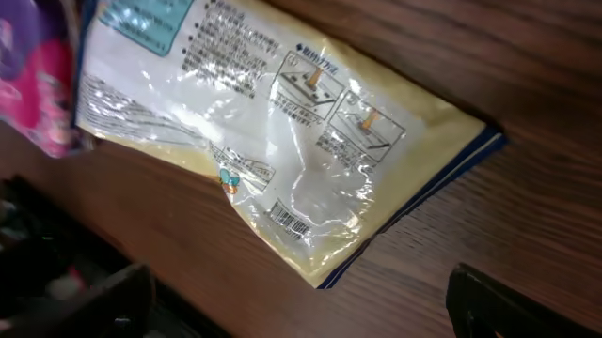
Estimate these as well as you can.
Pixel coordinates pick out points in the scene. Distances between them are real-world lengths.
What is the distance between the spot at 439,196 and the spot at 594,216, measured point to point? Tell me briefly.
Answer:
Approximately 2.3 inches.
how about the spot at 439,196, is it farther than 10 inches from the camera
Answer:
No
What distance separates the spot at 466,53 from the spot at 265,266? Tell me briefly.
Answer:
Around 7.9 inches.
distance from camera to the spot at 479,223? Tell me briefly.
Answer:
It's roughly 5.9 inches from the lens.
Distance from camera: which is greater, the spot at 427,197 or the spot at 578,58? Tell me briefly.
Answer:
The spot at 427,197 is more distant.
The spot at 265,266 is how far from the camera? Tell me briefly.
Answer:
That's 9.8 inches.
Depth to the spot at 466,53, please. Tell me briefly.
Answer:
4.9 inches, roughly.
